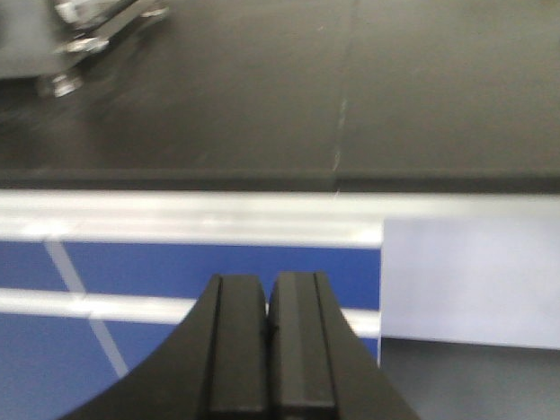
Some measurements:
closer one (the surface at 312,152, the surface at 409,56) ... The surface at 312,152.
sensor-to-surface at 268,296 distance ... 50.6 centimeters.
the surface at 378,129 camera distance ... 43.0 centimeters.
lens-to-surface at 516,123 distance ... 41.3 centimeters.
Euclidean distance the surface at 126,389 to the surface at 516,123 ... 43.0 centimeters.
